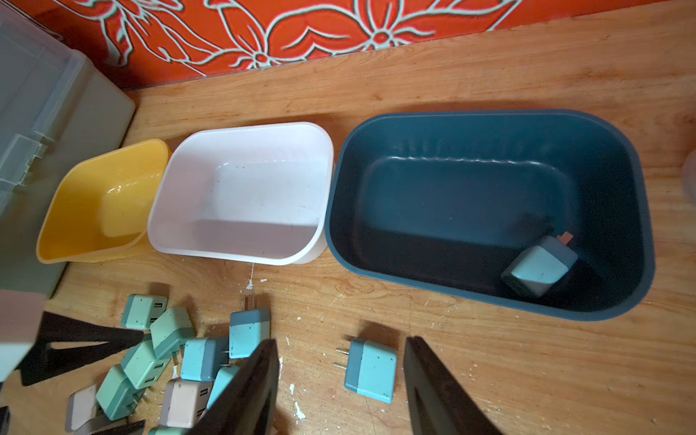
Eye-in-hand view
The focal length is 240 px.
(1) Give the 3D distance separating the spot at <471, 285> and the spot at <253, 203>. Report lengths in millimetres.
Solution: Best guess: 297 mm.
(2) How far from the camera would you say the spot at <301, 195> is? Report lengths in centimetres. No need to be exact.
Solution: It's 34 cm away.
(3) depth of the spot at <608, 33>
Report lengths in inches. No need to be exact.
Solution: The depth is 11 in.
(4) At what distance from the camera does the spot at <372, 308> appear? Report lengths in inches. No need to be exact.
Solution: Maybe 11 in.
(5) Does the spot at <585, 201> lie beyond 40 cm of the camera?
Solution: no
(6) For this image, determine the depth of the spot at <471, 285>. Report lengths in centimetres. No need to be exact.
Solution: The depth is 25 cm.
